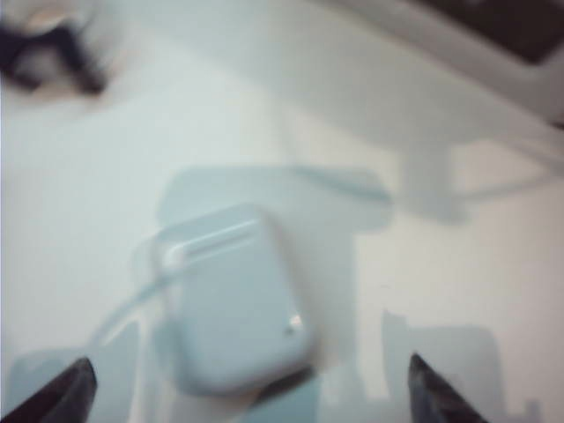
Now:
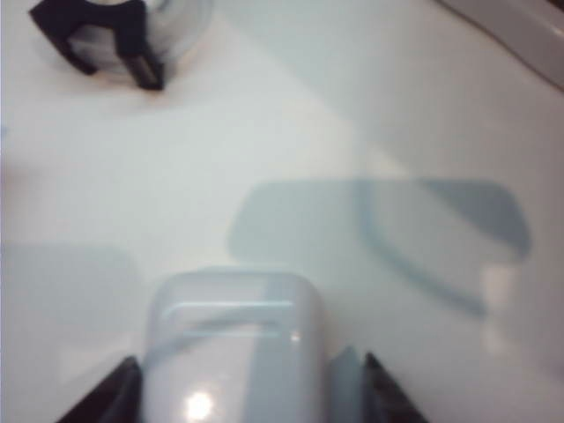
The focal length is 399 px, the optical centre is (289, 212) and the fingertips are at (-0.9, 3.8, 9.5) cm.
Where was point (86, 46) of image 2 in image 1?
[27, 70]
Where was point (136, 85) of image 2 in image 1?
[77, 94]
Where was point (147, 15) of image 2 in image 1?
[76, 36]
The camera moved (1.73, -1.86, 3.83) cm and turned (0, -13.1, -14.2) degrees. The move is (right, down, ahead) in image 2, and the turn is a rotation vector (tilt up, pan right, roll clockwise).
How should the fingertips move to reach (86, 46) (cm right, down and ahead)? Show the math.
In image 1: (27, 70)
Lens distortion: small
Corrected for the turn = (27, 70) rotated by (0, 13.1, 14.2) degrees = (178, 41)
Disparity in x = 178 − 86 = 92 px
Pixels from centre = 178 − 289 = -111 px
Depth = (focal length × move right − pixels from centre × move ahead) ÷ disparity = (399 × 1.73 − (-111) × 3.83) ÷ 92 = (690.27 − (-425.13)) ÷ 92 = 1115.4 ÷ 92 = 12.1 cm
Right of the camera = (x − centre x) × depth ÷ focal length = (86 − 289) × 12.1 ÷ 399 = -6.2 cm
Down from the camera = (y − centre y) × depth ÷ focal length = (46 − 212) × 12.1 ÷ 399 = -5.0 cm
Offset = (right, down, depth) − fingertips = (-6.2, -5.0, 12.1) − (-0.9, 3.8, 9.5) = (-5.3, -8.8, 2.6) cm
Between the fingers? no
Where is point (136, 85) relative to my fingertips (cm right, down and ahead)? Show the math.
In image 1: (77, 94)
Lens distortion: small
Corrected for the turn = (77, 94) rotated by (0, 13.1, 14.2) degrees = (214, 69)
Disparity in x = 214 − 136 = 78 px
Pixels from centre = 214 − 289 = -75 px
Depth = (focal length × move right − pixels from centre × move ahead) ÷ disparity = (399 × 1.73 − (-75) × 3.83) ÷ 78 = (690.27 − (-287.25)) ÷ 78 = 977.52 ÷ 78 = 12.5 cm
Right of the camera = (x − centre x) × depth ÷ focal length = (136 − 289) × 12.5 ÷ 399 = -4.8 cm
Down from the camera = (y − centre y) × depth ÷ focal length = (85 − 212) × 12.5 ÷ 399 = -4.0 cm
Offset = (right, down, depth) − fingertips = (-4.8, -4.0, 12.5) − (-0.9, 3.8, 9.5) = (-3.9, -7.8, 3.0) cm
Between the fingers? no
